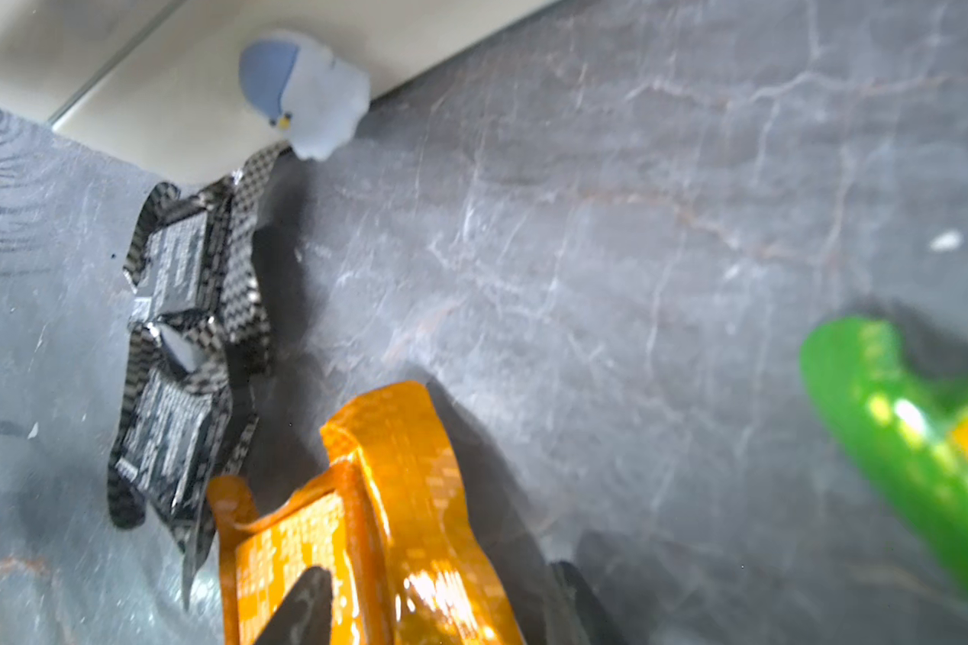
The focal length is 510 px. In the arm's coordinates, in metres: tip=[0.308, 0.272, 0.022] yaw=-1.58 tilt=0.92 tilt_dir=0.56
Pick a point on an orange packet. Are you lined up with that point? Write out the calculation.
Orange packet: pixel (380, 548)
Where the gripper would land, going straight down: (445, 579)
Offset right in the image ≈ -0.016 m
Offset up in the image ≈ 0.003 m
Image right, in the arm's axes = (cos(yaw), sin(yaw)) = (cos(-1.58), sin(-1.58)) = (-0.009, -1.000)
Image up, in the arm's axes = (-sin(yaw), cos(yaw)) = (1.000, -0.009)
Move = offset right × image right + offset up × image up = -0.016 × (-0.009, -1.000) + 0.003 × (1.000, -0.009) = (0.003, 0.016) m
New position = tip + move = (0.308, 0.272) + (0.003, 0.016) = (0.311, 0.288) m
Length of the move = √(0.003² + 0.016²) = 0.016 m
Lined up (within 0.02 m)? 0.016 < 0.02, so yes
